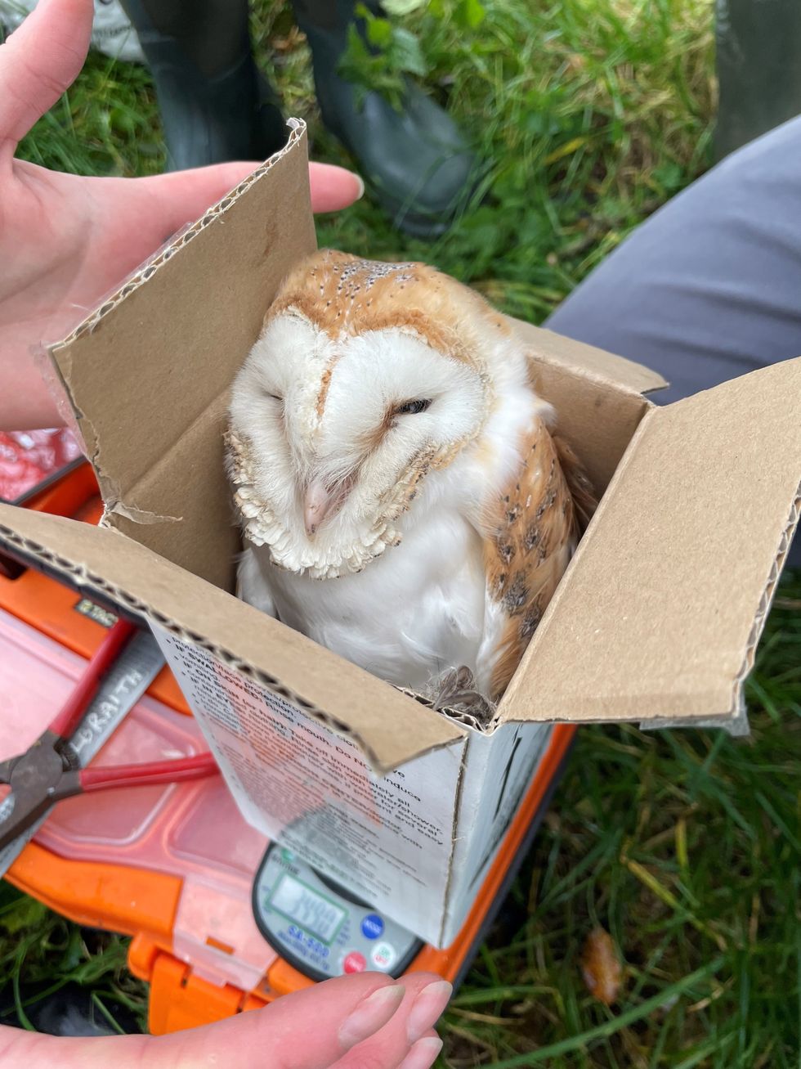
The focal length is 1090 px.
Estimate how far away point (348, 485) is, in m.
0.333
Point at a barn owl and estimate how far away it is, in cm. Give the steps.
Pixel: (400, 478)
Edge pixels: (329, 250), (483, 709)
Size in pixels = sqrt((483 - 329)**2 + (709 - 250)**2) = 484 px
Physical size ~ 15.0 cm
Distance from the camera = focal length * physical size / size in pixels = 1090 * 15.0 / 484 = 33.8 cm
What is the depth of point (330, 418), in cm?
31.4
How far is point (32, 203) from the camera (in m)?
0.399
